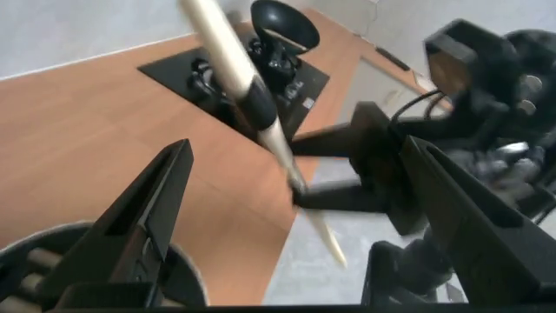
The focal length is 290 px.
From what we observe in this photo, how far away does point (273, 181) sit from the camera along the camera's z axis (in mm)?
595

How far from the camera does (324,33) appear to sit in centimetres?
158.3

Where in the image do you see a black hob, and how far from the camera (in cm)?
(188, 74), 76.1 cm

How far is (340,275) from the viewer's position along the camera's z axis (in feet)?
4.811

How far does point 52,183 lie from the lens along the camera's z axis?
387 mm

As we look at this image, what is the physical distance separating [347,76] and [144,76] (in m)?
0.901

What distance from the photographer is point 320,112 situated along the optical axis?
910 millimetres

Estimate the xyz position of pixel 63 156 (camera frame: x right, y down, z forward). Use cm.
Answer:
(-31.7, -0.4, 42.3)

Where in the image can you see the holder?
(35,252)

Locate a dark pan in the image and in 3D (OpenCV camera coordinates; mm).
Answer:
[282, 25], at (25, -466, 990)

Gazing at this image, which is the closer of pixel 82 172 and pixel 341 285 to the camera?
pixel 82 172

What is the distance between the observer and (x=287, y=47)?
900 mm

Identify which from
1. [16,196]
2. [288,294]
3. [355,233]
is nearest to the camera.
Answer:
[16,196]

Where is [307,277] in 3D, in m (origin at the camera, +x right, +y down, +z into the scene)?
(0.155, 0.579, 1.390)

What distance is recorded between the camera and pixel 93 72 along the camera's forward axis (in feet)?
1.963

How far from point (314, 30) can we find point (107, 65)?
68.2 centimetres

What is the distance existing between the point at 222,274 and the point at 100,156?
27.0 centimetres

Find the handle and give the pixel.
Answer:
[234,60]

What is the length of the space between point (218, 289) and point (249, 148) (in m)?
0.331

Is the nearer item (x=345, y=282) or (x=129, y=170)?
(x=129, y=170)

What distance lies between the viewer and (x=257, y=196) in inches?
21.25
